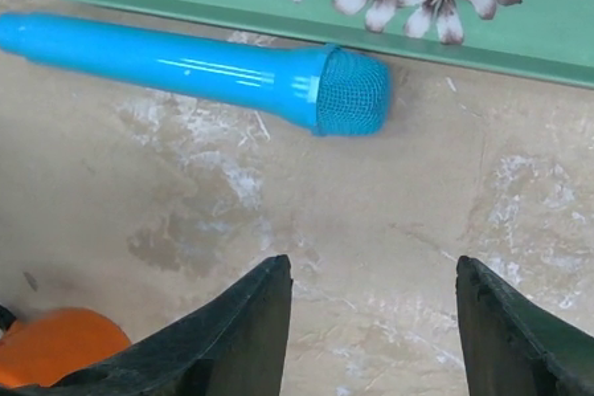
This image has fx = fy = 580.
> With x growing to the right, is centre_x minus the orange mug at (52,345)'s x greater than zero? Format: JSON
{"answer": "yes"}
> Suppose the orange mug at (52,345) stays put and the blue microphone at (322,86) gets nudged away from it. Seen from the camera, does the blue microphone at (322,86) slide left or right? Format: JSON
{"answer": "right"}
